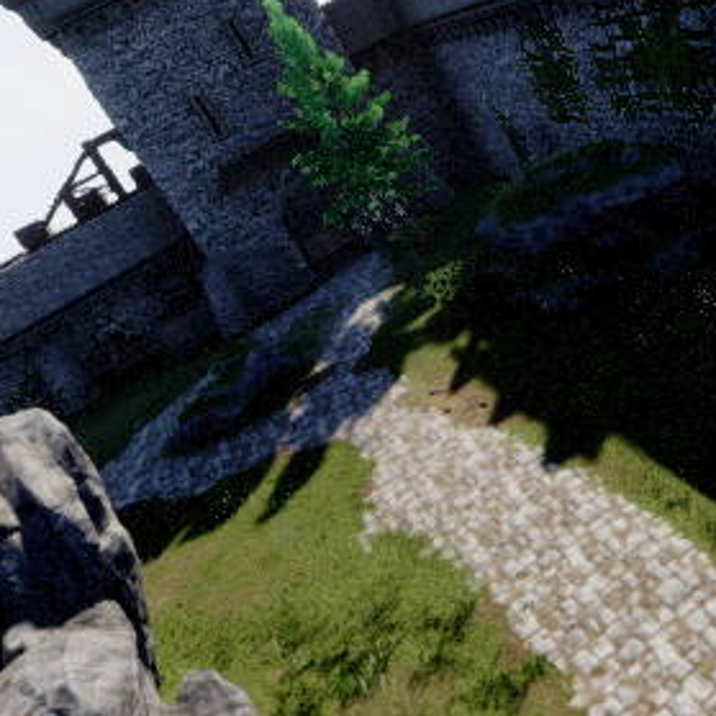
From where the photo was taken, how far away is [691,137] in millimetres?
22509

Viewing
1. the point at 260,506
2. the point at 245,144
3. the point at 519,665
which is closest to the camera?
the point at 519,665

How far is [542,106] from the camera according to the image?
31.0 m

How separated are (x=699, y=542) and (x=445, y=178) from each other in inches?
1259

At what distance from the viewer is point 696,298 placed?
1899cm

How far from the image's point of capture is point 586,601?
12926 mm

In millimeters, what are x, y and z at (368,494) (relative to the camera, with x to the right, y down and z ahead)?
(396, 3124, 19665)

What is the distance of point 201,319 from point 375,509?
75.0 ft

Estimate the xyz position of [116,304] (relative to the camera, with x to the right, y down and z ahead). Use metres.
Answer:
(-10.81, -2.67, 41.30)

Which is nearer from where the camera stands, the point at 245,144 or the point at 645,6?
the point at 645,6

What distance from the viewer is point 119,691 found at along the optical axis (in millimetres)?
11319

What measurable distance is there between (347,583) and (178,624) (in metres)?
3.93

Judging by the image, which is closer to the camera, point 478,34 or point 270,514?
point 270,514

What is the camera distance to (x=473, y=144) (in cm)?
4137

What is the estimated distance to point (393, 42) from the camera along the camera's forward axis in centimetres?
3934

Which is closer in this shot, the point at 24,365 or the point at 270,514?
the point at 270,514

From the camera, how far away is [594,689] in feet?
37.8

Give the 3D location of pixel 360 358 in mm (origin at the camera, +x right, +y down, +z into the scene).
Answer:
(280, -62, 27039)

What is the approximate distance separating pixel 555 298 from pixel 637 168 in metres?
4.24

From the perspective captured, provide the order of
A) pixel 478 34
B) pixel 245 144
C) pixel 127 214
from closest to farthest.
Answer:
pixel 478 34 → pixel 245 144 → pixel 127 214

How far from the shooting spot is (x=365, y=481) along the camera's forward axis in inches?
801

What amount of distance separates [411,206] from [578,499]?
25.8 m

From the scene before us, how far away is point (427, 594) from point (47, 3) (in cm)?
2873
